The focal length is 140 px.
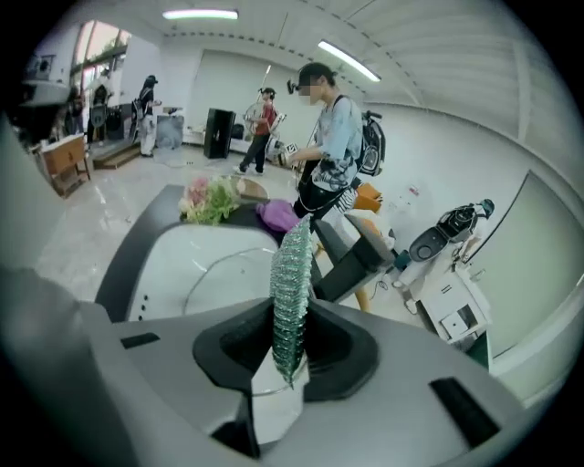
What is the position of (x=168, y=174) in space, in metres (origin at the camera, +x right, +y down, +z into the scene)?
(-2.019, -0.917, 1.696)

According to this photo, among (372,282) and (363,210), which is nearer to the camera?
(372,282)

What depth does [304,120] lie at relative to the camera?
3.210m

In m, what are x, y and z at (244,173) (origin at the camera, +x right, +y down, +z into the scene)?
(-0.980, -1.164, 2.600)

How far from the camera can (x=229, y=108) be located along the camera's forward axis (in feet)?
8.672

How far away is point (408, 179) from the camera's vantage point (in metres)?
2.005

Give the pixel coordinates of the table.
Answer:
[205, 264]

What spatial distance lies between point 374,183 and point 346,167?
2.497 m

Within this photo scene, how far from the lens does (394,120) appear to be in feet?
6.989

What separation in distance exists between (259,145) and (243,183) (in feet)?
5.081

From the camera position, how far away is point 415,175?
1.869 meters

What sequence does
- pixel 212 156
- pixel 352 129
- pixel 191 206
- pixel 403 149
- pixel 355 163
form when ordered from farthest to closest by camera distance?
pixel 212 156
pixel 403 149
pixel 355 163
pixel 352 129
pixel 191 206

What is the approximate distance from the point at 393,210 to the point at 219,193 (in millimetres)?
2499

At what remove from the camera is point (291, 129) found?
3.347 metres

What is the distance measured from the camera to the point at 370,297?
1332mm

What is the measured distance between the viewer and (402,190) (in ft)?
6.240

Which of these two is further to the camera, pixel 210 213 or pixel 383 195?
pixel 383 195

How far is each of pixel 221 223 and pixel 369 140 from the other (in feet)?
3.346
